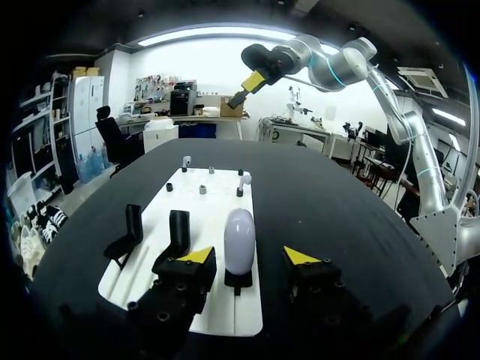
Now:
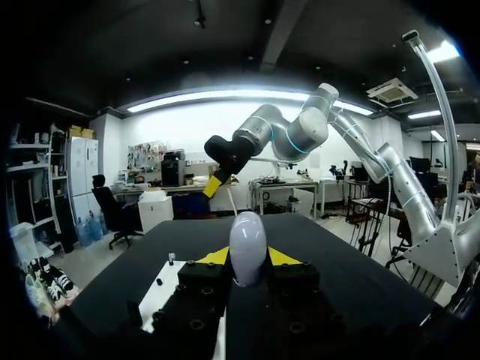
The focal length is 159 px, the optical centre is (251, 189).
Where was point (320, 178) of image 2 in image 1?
[332, 131]
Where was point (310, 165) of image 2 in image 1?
[324, 116]
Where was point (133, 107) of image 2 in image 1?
[145, 41]
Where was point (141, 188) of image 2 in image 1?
[147, 118]
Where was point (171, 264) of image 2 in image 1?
[184, 171]
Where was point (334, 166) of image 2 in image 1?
[348, 124]
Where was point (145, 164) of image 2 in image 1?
[153, 95]
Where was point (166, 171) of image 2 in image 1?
[175, 101]
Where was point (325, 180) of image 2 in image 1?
[337, 134]
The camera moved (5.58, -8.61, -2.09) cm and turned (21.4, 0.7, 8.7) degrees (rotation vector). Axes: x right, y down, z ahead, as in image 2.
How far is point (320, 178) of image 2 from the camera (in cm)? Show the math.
Same point in image 1: (332, 131)
Lens distortion: too large to triangulate
Estimated depth ≈ 276.0 cm
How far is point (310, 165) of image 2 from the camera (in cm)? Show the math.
Same point in image 1: (324, 116)
Lens distortion: too large to triangulate
Estimated depth ≈ 285.2 cm
